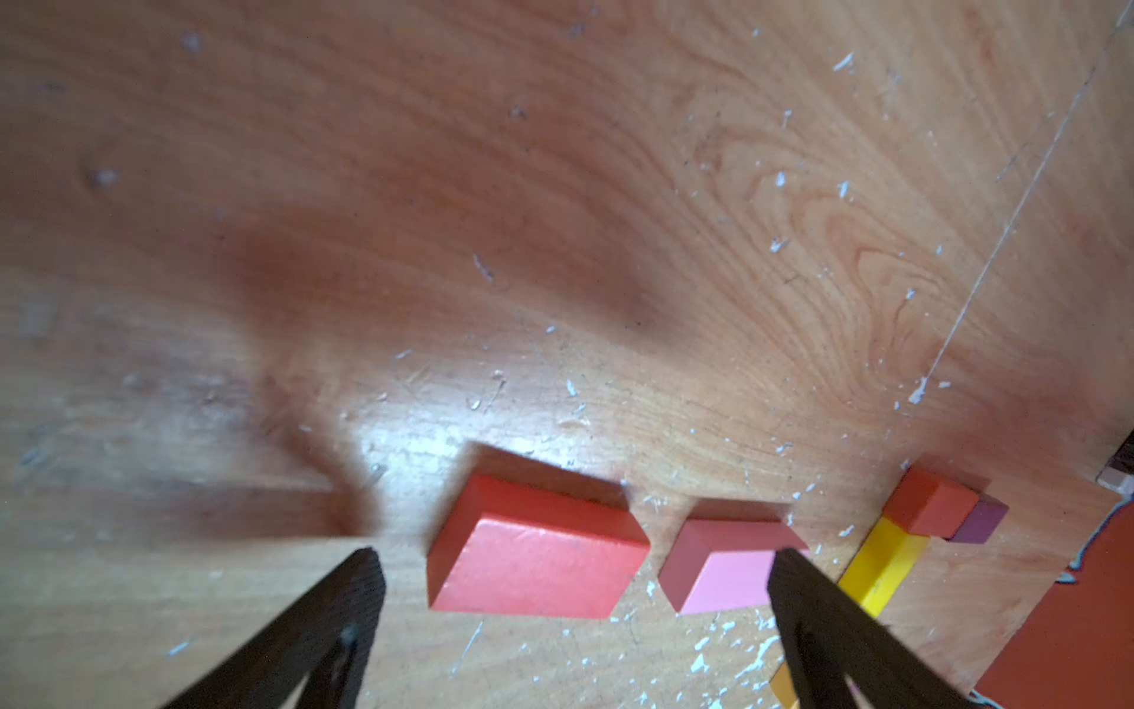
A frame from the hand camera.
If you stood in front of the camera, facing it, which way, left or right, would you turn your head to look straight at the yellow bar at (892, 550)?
left
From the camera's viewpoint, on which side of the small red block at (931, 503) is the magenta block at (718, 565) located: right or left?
left
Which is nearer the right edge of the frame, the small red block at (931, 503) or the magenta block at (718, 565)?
the small red block
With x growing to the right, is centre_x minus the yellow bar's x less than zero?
yes
